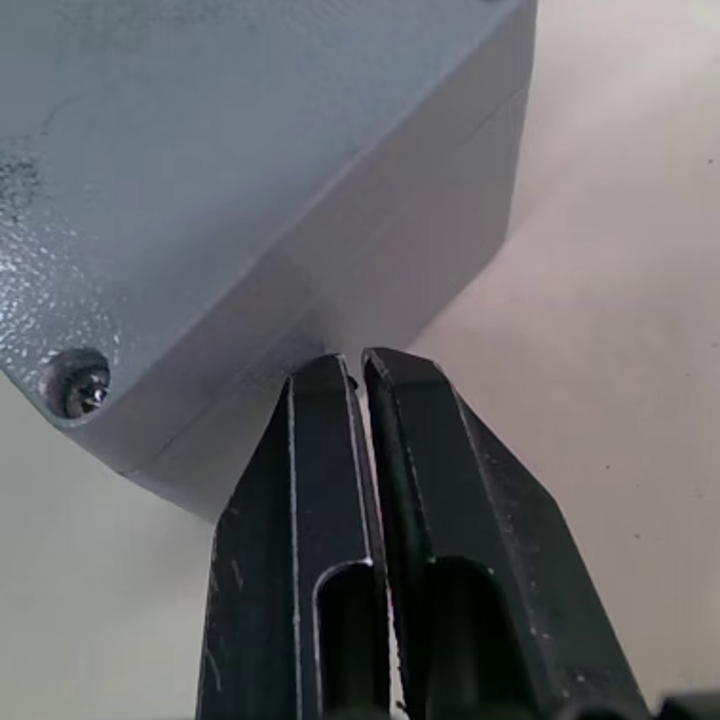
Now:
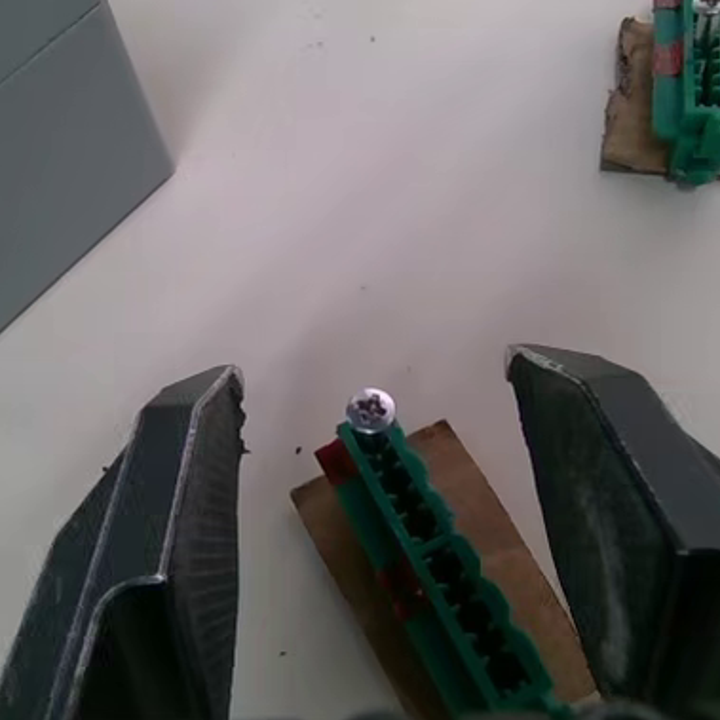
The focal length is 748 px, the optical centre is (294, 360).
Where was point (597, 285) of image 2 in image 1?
out of view
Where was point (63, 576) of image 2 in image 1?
on the gripper
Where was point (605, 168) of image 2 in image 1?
out of view
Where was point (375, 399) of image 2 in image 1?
moved
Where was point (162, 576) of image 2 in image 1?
on the gripper
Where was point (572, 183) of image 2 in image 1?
out of view
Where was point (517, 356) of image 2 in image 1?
on the gripper
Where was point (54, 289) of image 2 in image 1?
hidden
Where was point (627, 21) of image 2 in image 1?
out of view
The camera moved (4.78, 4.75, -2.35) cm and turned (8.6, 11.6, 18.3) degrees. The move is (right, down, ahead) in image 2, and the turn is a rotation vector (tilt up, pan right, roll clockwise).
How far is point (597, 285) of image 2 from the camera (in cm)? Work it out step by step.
In image 1: out of view, so can't triangulate
Depth ≈ 12.4 cm
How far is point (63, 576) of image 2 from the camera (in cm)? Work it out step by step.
In image 1: it moves with the camera, so can't triangulate
Depth ≈ 6.5 cm
